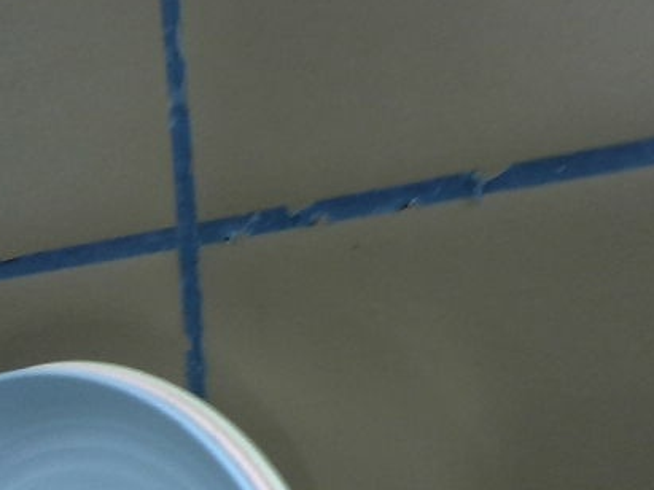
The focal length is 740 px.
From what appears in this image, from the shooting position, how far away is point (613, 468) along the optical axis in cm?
25.2

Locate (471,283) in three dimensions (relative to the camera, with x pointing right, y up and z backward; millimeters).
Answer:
(54, -15, -275)

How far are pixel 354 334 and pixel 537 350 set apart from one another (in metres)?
0.071

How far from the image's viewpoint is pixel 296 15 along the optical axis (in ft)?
1.023

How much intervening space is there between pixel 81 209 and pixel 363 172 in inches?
5.33

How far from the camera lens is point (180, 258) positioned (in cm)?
32.2

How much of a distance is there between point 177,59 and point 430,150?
0.126 metres

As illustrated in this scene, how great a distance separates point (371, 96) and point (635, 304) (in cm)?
12.9

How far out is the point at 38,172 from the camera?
1.165 ft

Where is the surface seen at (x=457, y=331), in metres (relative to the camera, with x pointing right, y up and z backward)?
(0.049, -0.033, -0.275)

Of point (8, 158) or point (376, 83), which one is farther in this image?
point (8, 158)

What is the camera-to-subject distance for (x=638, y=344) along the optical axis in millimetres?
252

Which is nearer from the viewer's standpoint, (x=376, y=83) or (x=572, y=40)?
(x=572, y=40)

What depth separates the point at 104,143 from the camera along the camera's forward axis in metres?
0.342

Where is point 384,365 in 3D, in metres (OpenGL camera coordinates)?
(0.022, -0.046, -0.285)

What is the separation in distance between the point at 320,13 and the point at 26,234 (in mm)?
171

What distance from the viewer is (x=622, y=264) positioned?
255 mm

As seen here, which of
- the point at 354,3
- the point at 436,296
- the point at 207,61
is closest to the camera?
the point at 436,296

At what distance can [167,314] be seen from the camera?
0.322 m

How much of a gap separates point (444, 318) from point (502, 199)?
1.97 inches

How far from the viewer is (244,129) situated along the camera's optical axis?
1.038 ft

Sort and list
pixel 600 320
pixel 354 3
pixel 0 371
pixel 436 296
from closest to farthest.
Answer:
pixel 600 320, pixel 436 296, pixel 354 3, pixel 0 371
